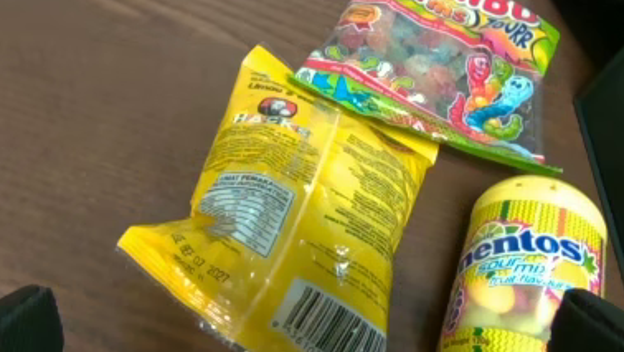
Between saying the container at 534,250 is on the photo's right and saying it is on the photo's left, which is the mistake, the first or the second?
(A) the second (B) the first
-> (A)
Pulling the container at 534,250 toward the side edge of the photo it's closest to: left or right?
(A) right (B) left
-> (A)
